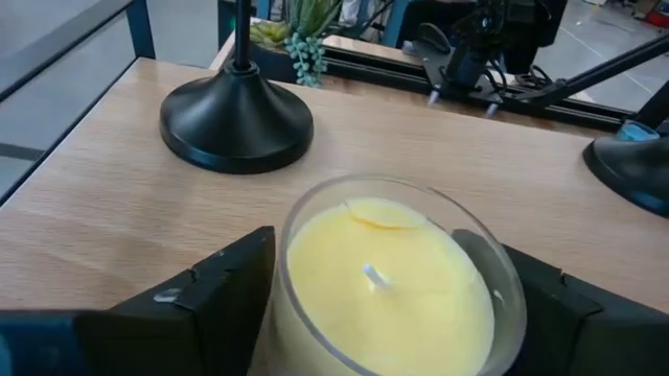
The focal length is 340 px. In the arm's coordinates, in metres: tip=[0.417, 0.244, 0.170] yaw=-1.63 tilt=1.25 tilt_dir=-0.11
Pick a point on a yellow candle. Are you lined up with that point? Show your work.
Yellow candle: at (389, 276)
Going straight down, the gripper lands at: (367, 249)
Gap right in the image ≈ -0.001 m
Gap up in the image ≈ -0.025 m
Image right, in the arm's axes = (cos(yaw), sin(yaw)) = (cos(-1.63), sin(-1.63)) = (-0.059, -0.998)
Image up, in the arm's axes = (-sin(yaw), cos(yaw)) = (0.998, -0.059)
Move = gap right × image right + gap up × image up = -0.001 × (-0.059, -0.998) + (-0.025) × (0.998, -0.059) = (-0.025, 0.002) m
New position = tip + move = (0.417, 0.244) + (-0.025, 0.002) = (0.392, 0.246) m
Length of the move = √((-0.025)² + 0.002²) = 0.025 m
Lined up (within 0.02 m)? 0.025 ≥ 0.02, so no
